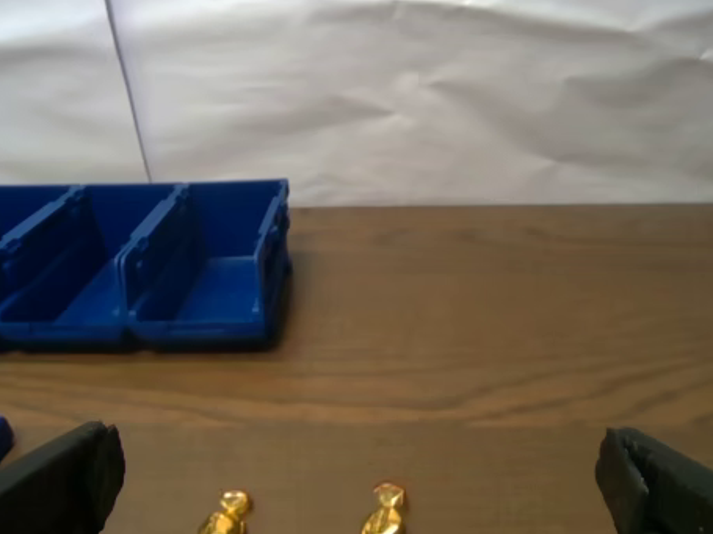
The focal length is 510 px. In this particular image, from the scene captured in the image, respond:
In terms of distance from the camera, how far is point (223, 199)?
1.599 ft

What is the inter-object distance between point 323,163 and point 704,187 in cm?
45.2

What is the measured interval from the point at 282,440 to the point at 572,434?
179mm

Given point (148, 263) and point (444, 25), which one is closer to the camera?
point (148, 263)

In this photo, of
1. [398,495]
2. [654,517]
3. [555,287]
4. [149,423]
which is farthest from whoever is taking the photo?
[555,287]

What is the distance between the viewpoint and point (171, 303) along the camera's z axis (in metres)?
0.423

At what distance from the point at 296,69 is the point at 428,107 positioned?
0.478ft

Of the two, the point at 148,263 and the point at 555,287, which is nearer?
the point at 148,263

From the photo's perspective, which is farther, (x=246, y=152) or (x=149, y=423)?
(x=246, y=152)

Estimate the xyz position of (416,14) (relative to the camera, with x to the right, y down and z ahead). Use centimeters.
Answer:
(6.0, -25.1, 51.0)

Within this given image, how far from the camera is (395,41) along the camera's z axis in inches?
20.59

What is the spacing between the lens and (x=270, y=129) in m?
0.574

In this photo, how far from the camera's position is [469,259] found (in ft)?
1.664

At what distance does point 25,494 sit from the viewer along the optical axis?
7.0cm

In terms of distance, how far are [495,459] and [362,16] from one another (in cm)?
42.8

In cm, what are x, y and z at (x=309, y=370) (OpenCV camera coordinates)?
(-3.4, 7.5, 37.4)

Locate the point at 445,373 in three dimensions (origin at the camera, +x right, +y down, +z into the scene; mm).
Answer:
(64, 76, 365)

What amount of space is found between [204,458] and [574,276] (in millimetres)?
355

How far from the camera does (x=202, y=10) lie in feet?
1.690

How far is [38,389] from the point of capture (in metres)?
0.365

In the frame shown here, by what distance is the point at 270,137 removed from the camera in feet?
1.897

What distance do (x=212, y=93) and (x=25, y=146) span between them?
0.239 meters

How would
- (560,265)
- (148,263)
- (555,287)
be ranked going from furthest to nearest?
(560,265)
(555,287)
(148,263)
